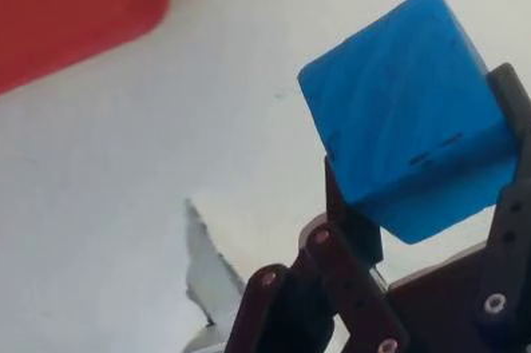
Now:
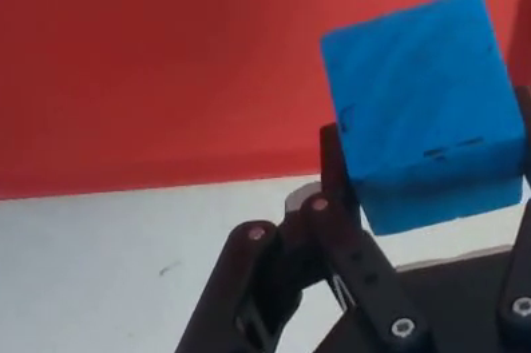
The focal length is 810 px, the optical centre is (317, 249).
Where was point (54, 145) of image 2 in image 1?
out of view
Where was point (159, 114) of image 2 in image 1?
out of view
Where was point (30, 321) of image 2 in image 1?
out of view
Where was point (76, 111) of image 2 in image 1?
out of view
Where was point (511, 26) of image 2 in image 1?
out of view
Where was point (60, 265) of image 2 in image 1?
out of view
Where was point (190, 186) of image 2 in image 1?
out of view
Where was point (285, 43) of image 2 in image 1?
out of view
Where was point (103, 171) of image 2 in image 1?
out of view
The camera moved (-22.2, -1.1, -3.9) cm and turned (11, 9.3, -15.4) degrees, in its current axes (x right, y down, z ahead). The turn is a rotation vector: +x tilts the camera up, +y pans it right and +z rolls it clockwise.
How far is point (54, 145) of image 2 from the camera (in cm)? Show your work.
Match in image 1: out of view, so can't triangulate
Depth ≈ 42.4 cm
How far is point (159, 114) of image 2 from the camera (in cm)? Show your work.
Match in image 1: out of view, so can't triangulate
Depth ≈ 41.8 cm
